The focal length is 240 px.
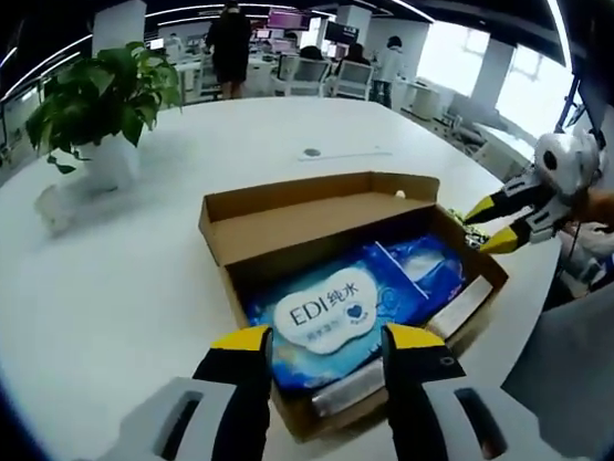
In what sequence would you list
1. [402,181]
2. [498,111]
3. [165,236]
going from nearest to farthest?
[165,236], [402,181], [498,111]

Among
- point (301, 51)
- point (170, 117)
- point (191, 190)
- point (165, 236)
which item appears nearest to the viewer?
point (165, 236)

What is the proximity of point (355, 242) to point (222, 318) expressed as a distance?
177 mm

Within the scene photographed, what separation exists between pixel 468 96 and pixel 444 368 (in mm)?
5637

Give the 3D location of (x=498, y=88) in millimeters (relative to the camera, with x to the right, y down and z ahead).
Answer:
(3817, -2908, 2875)

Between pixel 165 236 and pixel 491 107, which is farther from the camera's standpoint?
pixel 491 107

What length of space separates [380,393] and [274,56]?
12.474 feet

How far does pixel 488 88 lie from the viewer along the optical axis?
3.068 m

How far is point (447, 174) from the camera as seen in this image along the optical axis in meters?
0.587

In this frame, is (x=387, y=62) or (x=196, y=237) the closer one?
(x=196, y=237)

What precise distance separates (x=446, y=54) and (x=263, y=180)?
5.947 meters

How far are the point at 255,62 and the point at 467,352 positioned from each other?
3294mm

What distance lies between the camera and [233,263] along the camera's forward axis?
19.4 centimetres

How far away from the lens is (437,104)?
12.881 feet

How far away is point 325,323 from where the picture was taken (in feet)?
0.707

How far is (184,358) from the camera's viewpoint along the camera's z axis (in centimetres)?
20.1

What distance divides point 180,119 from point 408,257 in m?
0.817

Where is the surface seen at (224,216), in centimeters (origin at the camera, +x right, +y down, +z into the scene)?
(-12.1, -2.0, 32.7)

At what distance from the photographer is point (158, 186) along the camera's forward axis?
39.8 centimetres

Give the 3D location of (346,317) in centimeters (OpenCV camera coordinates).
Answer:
(3.8, 8.7, 21.9)

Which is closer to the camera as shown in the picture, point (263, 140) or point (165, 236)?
point (165, 236)

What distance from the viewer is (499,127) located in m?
3.139

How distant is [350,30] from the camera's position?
2.780 m
